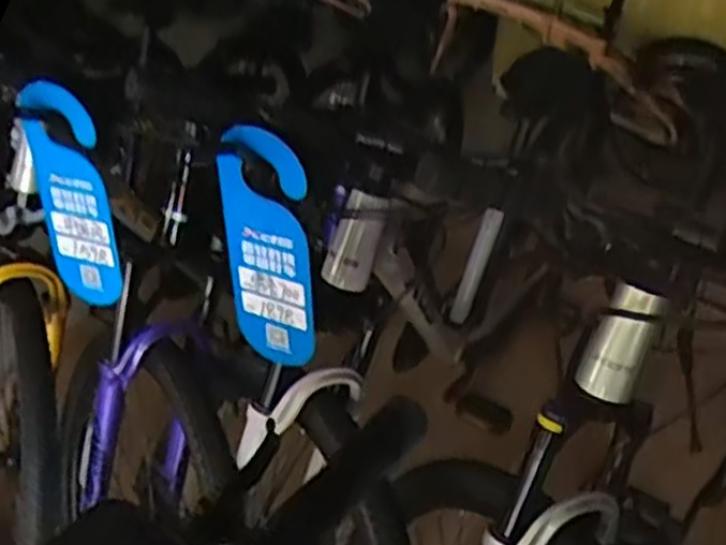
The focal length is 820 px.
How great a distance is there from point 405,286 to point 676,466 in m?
0.82

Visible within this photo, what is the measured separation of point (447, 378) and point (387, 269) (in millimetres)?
622

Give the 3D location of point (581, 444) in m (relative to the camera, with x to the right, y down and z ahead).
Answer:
(0.239, 0.188, 0.904)

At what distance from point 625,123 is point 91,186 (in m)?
1.99

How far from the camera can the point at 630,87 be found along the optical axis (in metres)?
2.44

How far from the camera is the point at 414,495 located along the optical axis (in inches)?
39.84

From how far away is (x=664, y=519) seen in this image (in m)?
1.35

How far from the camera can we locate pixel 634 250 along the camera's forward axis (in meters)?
0.64

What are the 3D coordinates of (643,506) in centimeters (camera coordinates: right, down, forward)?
(46.0, 38.3, 135.4)

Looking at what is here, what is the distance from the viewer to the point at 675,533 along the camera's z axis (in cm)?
136.4

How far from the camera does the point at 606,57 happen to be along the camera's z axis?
7.816 feet

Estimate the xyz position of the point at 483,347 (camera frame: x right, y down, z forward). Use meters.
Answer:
(0.230, 0.143, 1.582)

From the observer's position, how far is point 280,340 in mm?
860

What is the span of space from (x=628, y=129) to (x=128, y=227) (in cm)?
168.4

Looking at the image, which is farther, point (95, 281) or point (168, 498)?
point (168, 498)

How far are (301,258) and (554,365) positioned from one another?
98.3 cm

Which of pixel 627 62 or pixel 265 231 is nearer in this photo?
pixel 265 231

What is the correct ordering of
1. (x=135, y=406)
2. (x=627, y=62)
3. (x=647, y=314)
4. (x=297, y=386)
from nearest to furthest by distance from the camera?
(x=647, y=314) < (x=297, y=386) < (x=135, y=406) < (x=627, y=62)

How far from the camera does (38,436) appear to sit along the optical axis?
3.594ft

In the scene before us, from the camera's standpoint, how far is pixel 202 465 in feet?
3.40

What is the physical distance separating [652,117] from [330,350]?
1.35m

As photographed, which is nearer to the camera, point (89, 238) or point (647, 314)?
point (647, 314)

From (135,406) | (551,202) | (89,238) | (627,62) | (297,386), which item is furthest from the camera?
(627,62)
